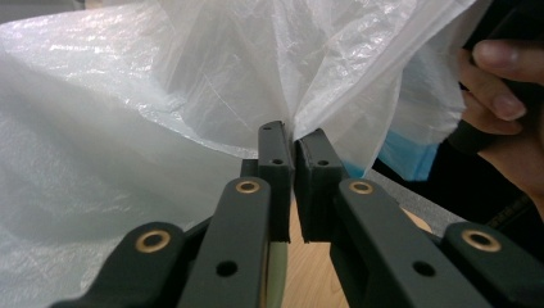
Depth estimate for the surface at (468, 63), please. (in cm) Answer in JSON.
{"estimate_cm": 16.8}
If you measured from the camera, would the surface at (277, 51) or the surface at (527, 139) be closer? Answer in JSON.
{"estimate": "surface at (277, 51)"}
Checking: how far is the surface at (294, 148) from my camera right now? (in cm) Answer in JSON.
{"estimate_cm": 9.9}
